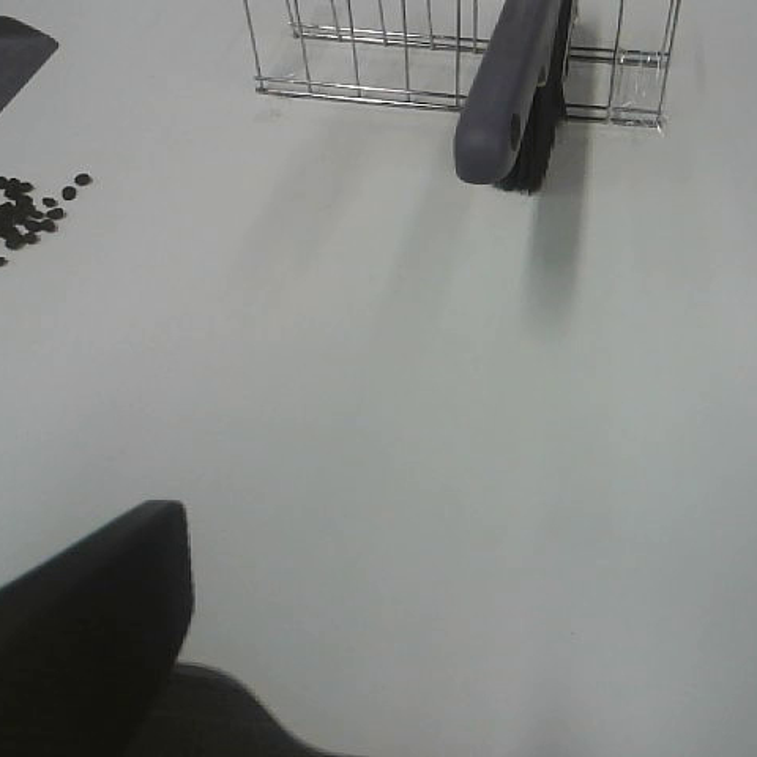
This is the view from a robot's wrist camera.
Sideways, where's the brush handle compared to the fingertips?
0.015 m to the right.
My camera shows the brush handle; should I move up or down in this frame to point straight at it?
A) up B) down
A)
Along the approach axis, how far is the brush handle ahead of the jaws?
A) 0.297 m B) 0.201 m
A)
